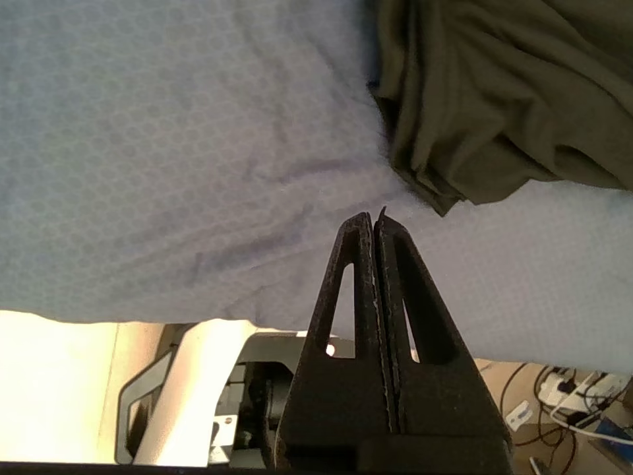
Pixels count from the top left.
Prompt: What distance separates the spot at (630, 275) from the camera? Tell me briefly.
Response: Close to 0.351 m.

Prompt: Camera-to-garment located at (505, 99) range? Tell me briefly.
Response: It's about 0.233 m away.

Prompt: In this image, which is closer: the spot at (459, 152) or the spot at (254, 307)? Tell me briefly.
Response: I'd say the spot at (459, 152).

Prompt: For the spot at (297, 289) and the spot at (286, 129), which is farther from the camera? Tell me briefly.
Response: The spot at (297, 289) sits farther back.

